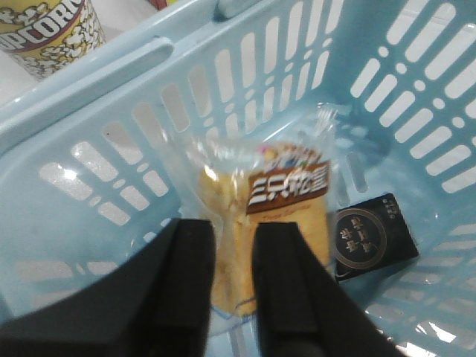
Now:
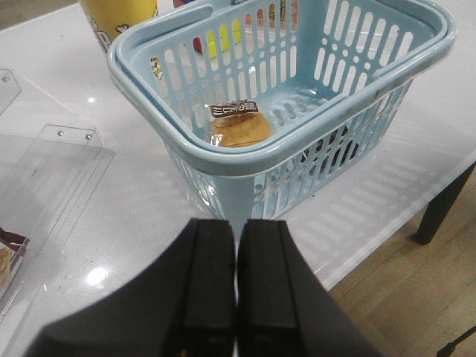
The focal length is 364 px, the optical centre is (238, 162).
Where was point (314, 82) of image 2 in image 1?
[350, 98]
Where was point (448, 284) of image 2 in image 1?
hidden
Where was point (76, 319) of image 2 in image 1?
on the gripper
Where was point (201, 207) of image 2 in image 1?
hidden
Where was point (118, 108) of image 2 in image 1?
hidden
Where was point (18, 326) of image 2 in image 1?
out of view
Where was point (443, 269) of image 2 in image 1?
hidden
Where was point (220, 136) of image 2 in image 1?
hidden
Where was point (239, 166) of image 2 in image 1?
out of view
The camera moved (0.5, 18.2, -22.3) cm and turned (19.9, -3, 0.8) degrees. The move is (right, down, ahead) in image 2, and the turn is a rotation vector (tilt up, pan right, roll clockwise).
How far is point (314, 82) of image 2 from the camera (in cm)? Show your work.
Same point in image 1: (350, 98)
Lens distortion: small
Without the rotation = (350, 98) rotated by (-19.9, 3, -0.8) degrees = (371, 224)
Shift in y = 224 − 82 = 142 px
Pixels from centre = 224 − 162 = 62 px
Depth = (focal length × move down − pixels from centre × move ahead) ÷ shift = (364 × 18.2 − 62 × (-22.3)) ÷ 142 = (6624.8 − (-1382.6)) ÷ 142 = 8007.4 ÷ 142 = 56.4 cm
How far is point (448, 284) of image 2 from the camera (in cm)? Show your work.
Same point in image 1: hidden, so can't triangulate
Depth by eye ≈ 122.3 cm
